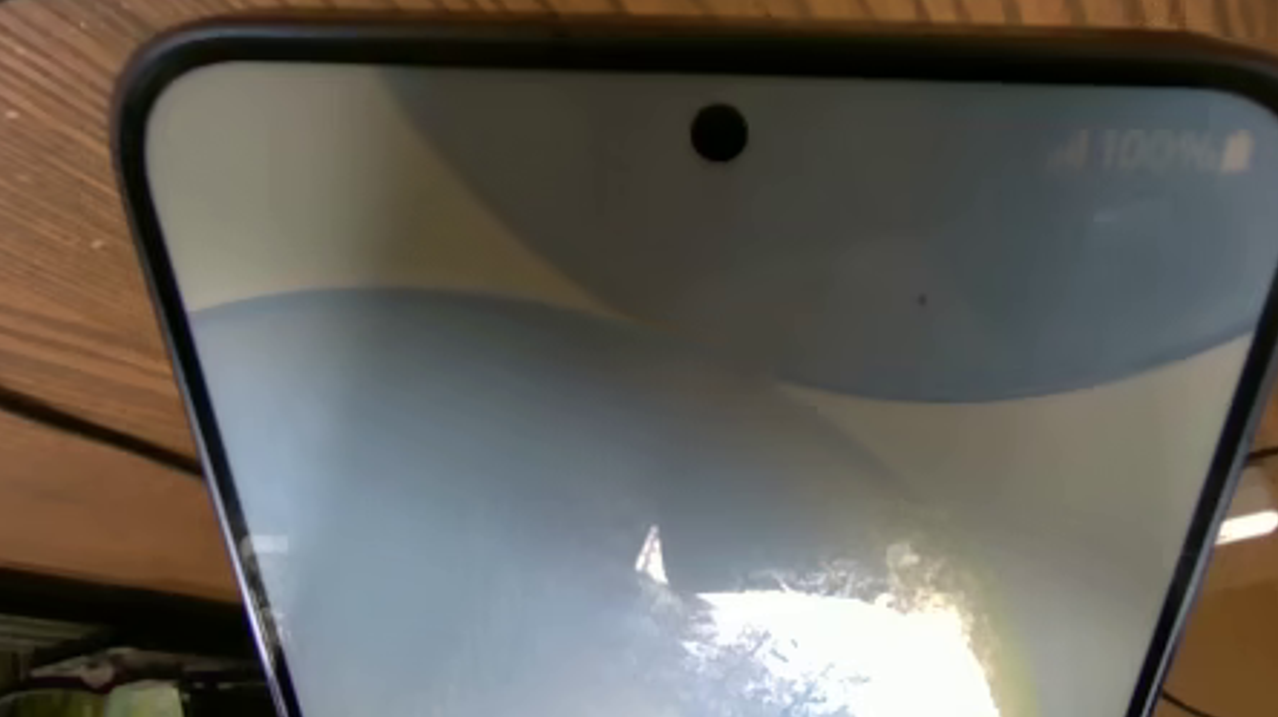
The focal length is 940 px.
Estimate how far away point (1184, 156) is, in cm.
5.6
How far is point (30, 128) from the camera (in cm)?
16.3
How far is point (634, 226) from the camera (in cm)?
6.1
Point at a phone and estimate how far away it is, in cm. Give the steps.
Pixel: (729, 346)
Edge pixels: (217, 500), (1219, 507)
Size in pixels = √((1219 − 217)² + (507 − 500)²) = 1002 px
Physical size ≈ 7.4 cm
Depth = focal length × physical size ÷ size in pixels = 940 × 7.4 ÷ 1002 = 6.9 cm
